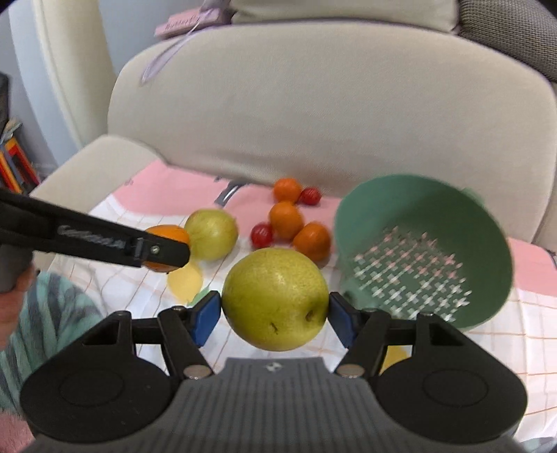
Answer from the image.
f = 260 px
How wide must the gripper open to fit around the yellow-green pear near (x=275, y=299)?
5 centimetres
Which one is less deep in the scene, the yellow-green pear near (x=275, y=299) or the colander near (x=423, y=253)?
the yellow-green pear
